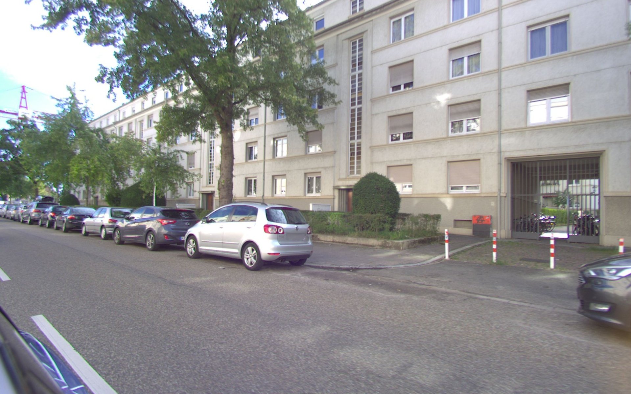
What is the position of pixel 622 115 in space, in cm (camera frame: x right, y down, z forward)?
(1240, -309, 1302)

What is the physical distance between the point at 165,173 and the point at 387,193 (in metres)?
16.6

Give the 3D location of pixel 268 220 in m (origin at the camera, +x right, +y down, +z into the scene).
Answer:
(-0.95, 0.55, 7.40)

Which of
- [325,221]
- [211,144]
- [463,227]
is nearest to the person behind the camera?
[325,221]

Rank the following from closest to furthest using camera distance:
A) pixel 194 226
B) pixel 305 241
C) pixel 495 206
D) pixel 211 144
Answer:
pixel 305 241
pixel 194 226
pixel 495 206
pixel 211 144

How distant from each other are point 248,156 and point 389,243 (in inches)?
795

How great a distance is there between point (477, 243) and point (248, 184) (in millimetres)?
20430

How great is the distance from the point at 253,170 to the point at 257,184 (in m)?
3.67

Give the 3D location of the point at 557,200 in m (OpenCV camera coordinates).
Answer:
(30.44, 0.57, 40.43)

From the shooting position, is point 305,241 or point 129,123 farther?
point 129,123

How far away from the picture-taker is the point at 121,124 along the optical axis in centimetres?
4920

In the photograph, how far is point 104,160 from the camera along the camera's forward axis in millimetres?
30700

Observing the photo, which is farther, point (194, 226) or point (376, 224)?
point (376, 224)

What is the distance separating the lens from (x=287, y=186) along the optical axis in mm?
25399

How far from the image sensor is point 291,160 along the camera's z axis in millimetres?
25214

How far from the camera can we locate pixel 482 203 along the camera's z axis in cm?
1624

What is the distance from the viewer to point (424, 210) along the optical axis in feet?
59.6

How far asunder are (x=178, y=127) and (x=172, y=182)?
21.1ft

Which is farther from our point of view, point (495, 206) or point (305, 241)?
point (495, 206)

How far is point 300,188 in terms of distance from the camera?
24409mm

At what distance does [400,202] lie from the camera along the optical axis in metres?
14.3

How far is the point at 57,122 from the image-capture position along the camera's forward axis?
29.6 m

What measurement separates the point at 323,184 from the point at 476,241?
1123cm
